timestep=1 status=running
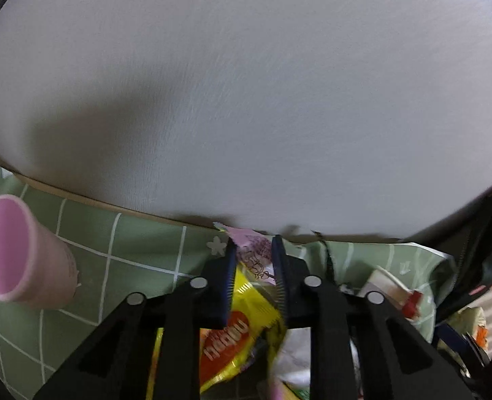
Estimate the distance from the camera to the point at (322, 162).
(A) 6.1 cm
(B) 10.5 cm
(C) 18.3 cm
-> B
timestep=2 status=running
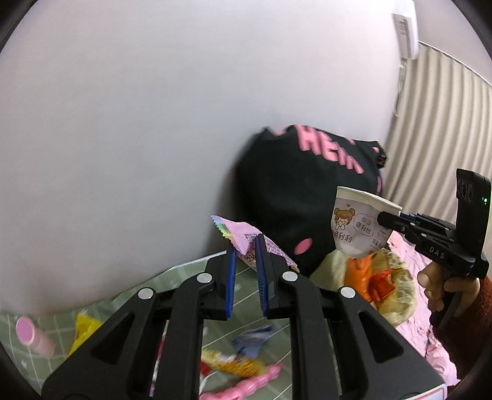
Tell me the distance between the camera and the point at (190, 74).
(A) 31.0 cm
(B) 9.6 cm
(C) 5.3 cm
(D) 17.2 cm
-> D
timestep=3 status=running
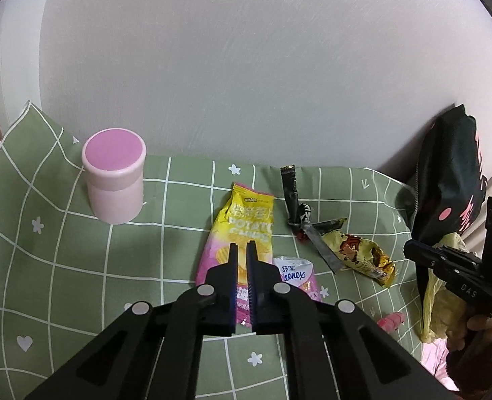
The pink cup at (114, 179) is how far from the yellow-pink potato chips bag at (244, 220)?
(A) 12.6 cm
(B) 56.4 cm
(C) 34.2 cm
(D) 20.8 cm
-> A
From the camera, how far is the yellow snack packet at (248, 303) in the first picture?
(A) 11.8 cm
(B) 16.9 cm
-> A
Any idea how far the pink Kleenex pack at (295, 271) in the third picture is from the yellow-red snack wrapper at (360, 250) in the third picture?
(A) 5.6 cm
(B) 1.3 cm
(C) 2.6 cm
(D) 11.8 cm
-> D
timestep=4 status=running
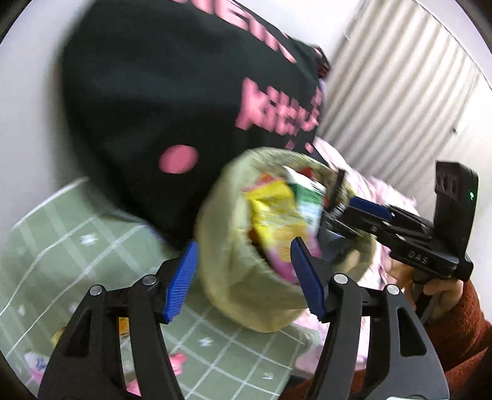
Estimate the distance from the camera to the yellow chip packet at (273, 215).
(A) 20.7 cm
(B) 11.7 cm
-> A
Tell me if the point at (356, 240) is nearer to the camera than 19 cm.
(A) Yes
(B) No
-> B
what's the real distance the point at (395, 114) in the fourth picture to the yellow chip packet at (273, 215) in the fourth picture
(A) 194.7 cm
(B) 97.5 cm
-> A
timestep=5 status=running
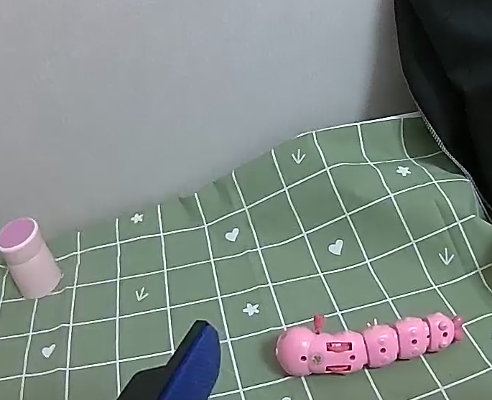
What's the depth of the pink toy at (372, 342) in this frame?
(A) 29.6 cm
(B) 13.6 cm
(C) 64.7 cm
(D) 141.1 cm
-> A
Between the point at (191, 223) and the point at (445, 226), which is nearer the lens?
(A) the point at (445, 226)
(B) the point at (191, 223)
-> A
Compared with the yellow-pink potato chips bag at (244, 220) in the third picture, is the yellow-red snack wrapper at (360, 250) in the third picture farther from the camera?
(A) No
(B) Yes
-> B
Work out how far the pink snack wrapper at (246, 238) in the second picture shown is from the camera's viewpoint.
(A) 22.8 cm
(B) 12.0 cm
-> B
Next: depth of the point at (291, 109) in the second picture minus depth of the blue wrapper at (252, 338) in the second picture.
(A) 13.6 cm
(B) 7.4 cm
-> B
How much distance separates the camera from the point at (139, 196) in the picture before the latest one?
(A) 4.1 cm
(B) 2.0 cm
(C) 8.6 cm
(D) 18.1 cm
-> D
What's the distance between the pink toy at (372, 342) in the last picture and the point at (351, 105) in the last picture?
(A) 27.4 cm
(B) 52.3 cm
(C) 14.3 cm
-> A
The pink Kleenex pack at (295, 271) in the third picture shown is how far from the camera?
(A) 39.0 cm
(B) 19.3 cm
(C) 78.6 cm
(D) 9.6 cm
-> B
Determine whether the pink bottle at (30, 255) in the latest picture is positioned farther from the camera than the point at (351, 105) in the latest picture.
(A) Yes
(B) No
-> B
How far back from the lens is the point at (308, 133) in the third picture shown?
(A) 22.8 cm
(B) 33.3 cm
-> A
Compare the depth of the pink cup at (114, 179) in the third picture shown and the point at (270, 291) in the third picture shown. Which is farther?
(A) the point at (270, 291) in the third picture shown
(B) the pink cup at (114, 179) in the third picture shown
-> B
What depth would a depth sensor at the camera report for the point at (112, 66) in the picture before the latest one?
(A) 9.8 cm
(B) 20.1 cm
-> A
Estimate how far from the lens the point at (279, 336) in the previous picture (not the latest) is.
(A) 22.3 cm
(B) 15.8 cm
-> A
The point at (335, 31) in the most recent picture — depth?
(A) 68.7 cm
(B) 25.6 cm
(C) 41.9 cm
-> C
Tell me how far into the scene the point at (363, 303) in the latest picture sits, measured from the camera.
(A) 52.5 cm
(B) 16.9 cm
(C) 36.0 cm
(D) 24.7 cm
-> C
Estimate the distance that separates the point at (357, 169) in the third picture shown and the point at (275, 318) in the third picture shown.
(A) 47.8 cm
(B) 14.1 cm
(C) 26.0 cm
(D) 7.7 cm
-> C
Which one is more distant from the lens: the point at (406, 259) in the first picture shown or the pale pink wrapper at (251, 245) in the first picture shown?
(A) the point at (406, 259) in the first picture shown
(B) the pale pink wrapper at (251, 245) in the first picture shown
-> A
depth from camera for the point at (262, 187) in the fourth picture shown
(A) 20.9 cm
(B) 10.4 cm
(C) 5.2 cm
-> A
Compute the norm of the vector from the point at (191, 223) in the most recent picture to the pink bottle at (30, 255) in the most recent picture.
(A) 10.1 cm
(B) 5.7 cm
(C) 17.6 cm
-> C
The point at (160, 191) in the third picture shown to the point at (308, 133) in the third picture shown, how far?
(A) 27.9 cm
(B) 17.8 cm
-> B
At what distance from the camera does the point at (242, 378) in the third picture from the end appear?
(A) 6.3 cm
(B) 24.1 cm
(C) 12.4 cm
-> C
